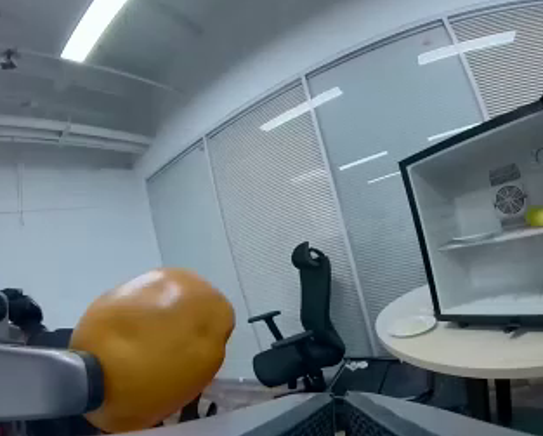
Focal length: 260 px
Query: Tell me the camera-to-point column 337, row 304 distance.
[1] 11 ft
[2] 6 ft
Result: 2
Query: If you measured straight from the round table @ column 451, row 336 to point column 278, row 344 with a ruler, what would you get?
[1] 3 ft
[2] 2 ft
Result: 1
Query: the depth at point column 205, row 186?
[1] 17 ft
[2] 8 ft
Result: 2
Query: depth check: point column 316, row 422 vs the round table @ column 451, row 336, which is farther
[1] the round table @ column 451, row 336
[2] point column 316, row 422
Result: 1
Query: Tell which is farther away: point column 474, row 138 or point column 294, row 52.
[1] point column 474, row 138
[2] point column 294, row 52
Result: 2
